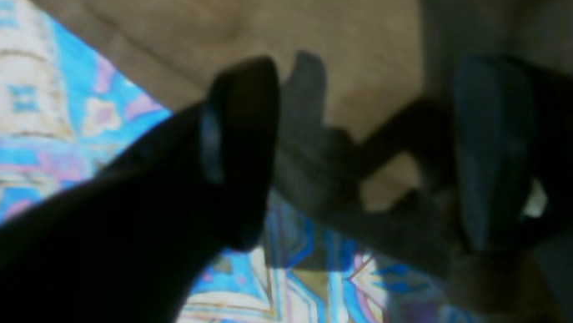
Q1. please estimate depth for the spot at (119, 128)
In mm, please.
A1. 171 mm

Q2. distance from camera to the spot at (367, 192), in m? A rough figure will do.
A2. 0.15 m

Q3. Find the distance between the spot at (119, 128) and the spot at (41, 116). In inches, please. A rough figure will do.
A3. 1 in

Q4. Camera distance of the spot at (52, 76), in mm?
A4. 171 mm

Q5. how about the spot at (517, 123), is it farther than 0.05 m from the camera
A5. yes

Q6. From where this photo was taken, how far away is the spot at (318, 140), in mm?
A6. 150 mm

